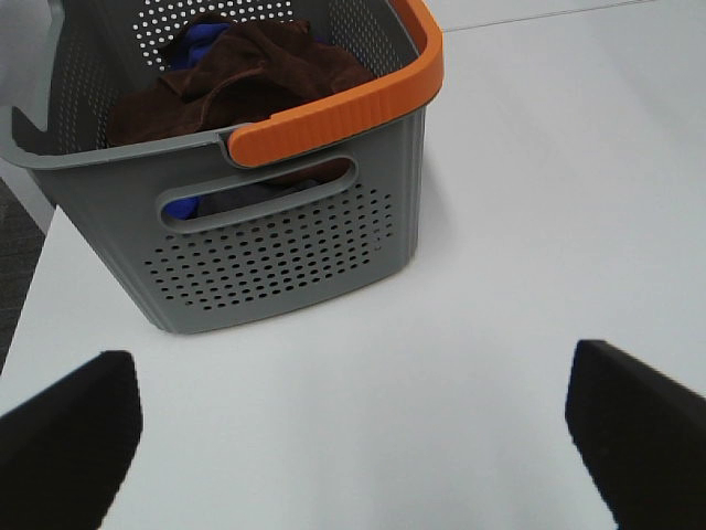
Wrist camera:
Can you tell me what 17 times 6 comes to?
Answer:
It comes to 102.
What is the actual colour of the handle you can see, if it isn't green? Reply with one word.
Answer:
Orange
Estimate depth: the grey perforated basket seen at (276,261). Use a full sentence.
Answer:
The estimated depth of the grey perforated basket seen at (276,261) from the camera is 38.0 centimeters.
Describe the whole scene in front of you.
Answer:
A perforated plastic basket with a swinging handle stands on a white surface, holding some crumpled fabric in brown and blue. Two dark gripper fingers reach in from the lower left and lower right. The rest of the white surface is empty.
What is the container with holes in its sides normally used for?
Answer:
It is normally used for holding and carrying laundry or other household items.
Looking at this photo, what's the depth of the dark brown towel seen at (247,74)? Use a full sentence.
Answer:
Seen from the camera, the dark brown towel seen at (247,74) lies at a depth of 45.4 centimeters.
